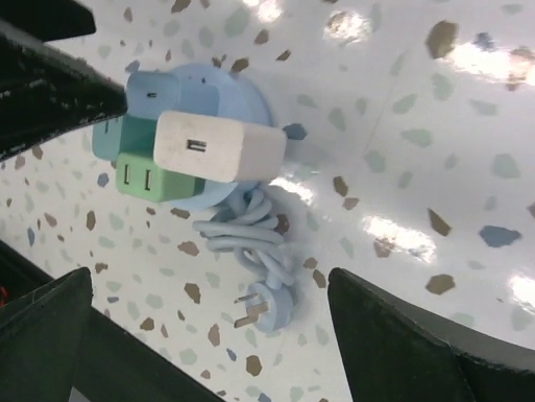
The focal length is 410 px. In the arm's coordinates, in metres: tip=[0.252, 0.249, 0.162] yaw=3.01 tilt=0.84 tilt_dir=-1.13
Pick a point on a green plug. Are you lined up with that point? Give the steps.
Green plug: at (140, 179)
Going straight down, the gripper lands at: (327, 219)
Offset right in the image ≈ -0.092 m
Offset up in the image ≈ 0.028 m
Image right, in the arm's axes = (cos(yaw), sin(yaw)) = (cos(3.01), sin(3.01)) = (-0.991, 0.131)
Image up, in the arm's axes = (-sin(yaw), cos(yaw)) = (-0.131, -0.991)
Move = offset right * image right + offset up * image up = -0.092 * (-0.991, 0.131) + 0.028 * (-0.131, -0.991) = (0.088, -0.040) m
Target = tip + move = (0.252, 0.249) + (0.088, -0.040) = (0.340, 0.209) m
Length of the move = sqrt(0.088^2 + (-0.040)^2) = 0.097 m
Lined up (within 0.02 m)? 0.097 >= 0.02, so no
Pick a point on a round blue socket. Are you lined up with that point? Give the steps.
Round blue socket: at (242, 102)
Going straight down, the gripper lands at: (327, 219)
Offset right in the image ≈ -0.049 m
Offset up in the image ≈ 0.075 m
Image right, in the arm's axes = (cos(yaw), sin(yaw)) = (cos(3.01), sin(3.01)) = (-0.991, 0.131)
Image up, in the arm's axes = (-sin(yaw), cos(yaw)) = (-0.131, -0.991)
Move = offset right * image right + offset up * image up = -0.049 * (-0.991, 0.131) + 0.075 * (-0.131, -0.991) = (0.039, -0.081) m
Target = tip + move = (0.252, 0.249) + (0.039, -0.081) = (0.291, 0.168) m
Length of the move = sqrt(0.039^2 + (-0.081)^2) = 0.090 m
Lined up (within 0.02 m)? 0.090 >= 0.02, so no
